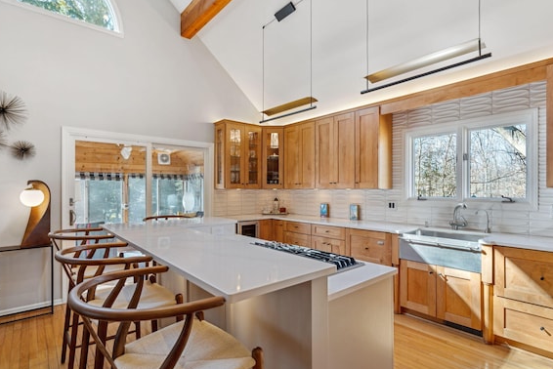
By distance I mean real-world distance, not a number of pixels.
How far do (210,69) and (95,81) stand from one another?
168cm

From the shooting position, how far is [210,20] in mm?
4046

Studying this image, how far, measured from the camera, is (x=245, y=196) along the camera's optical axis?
17.3ft

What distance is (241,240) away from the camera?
6.26ft

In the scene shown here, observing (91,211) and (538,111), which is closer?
(538,111)

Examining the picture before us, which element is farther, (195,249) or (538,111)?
(538,111)

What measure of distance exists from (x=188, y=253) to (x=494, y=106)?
3365 millimetres

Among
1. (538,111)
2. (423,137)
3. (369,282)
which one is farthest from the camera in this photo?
(423,137)

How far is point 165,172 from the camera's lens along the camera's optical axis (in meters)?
4.45

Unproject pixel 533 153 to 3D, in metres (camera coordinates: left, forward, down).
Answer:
(-2.49, 2.82, -0.30)

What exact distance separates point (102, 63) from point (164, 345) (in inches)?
150

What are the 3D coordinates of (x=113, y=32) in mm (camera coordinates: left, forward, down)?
(2095, 3914, -1955)

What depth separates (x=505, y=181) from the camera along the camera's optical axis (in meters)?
3.02

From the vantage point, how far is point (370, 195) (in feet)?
13.7

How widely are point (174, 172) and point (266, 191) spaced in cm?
171

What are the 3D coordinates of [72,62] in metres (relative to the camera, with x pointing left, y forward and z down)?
(2.43, 3.63, -1.45)

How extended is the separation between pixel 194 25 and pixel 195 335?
13.5 ft

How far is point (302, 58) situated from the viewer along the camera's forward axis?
4.16 m

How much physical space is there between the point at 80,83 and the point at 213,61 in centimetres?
194

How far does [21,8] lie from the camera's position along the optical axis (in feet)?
11.0

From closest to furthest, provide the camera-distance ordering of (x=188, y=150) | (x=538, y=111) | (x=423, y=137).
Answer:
1. (x=538, y=111)
2. (x=423, y=137)
3. (x=188, y=150)

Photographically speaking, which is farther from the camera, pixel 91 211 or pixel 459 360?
pixel 91 211

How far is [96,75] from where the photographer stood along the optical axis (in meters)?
3.78
